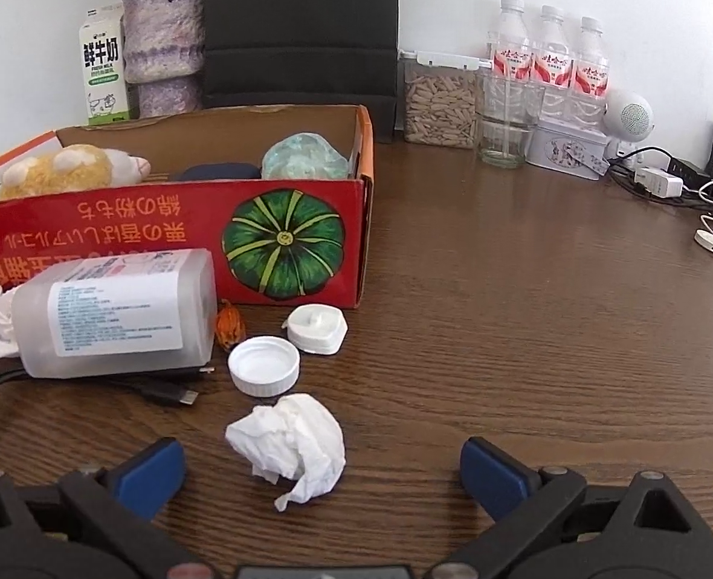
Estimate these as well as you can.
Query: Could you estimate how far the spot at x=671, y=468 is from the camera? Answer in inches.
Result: 5.9 inches
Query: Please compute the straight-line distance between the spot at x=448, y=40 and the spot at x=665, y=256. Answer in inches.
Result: 17.1 inches
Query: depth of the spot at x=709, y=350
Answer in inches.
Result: 8.8 inches
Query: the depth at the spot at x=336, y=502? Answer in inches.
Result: 5.5 inches
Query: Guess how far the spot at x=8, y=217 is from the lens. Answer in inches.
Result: 7.7 inches
